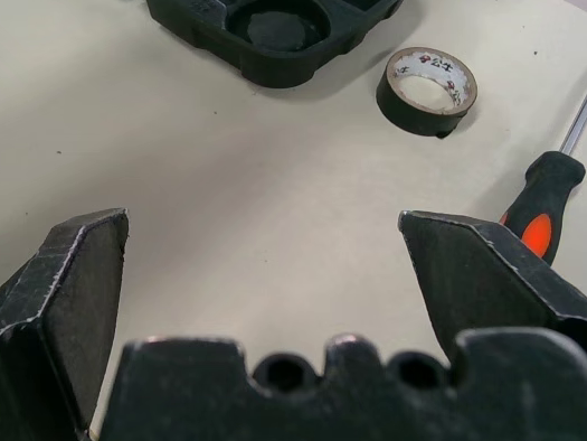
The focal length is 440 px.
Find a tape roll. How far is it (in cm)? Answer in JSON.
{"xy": [435, 120], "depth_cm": 22.9}
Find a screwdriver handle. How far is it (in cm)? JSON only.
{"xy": [535, 217], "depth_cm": 20.0}
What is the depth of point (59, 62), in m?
0.250
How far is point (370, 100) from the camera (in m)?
0.245
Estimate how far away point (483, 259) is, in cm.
7.1
